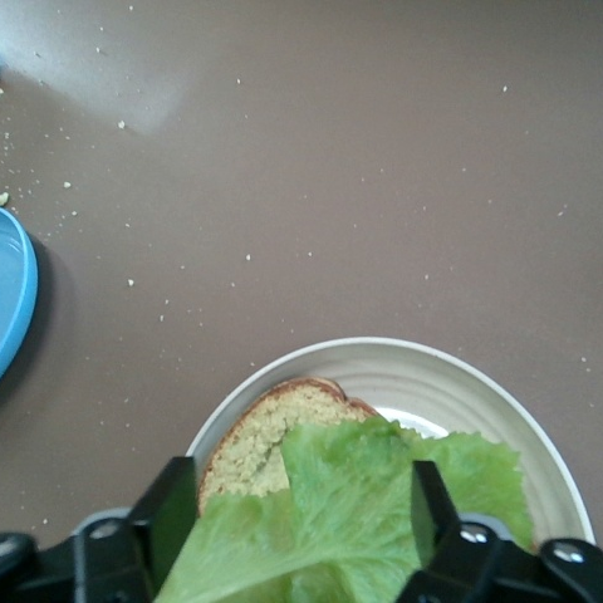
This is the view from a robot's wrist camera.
Question: Find the gripper displacement, left-right and up-down in the camera view, that aligns it with the lettuce. [cm] A rough figure will do.
Answer: right by 1, down by 2

